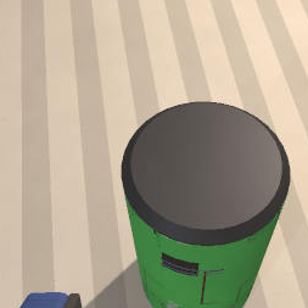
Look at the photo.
[INFO] the can @ x=202, y=207 range from camera: 17.4 centimetres
[INFO] depth reading for point x=174, y=85: 37.0 centimetres
[INFO] front-most of point x=84, y=209, point x=267, y=2: Point x=84, y=209
[INFO] point x=264, y=18 z distance from camera: 40.9 centimetres
[INFO] range to point x=233, y=169: 18.3 centimetres
[INFO] measured distance point x=84, y=209 to the can @ x=202, y=207: 15.4 centimetres
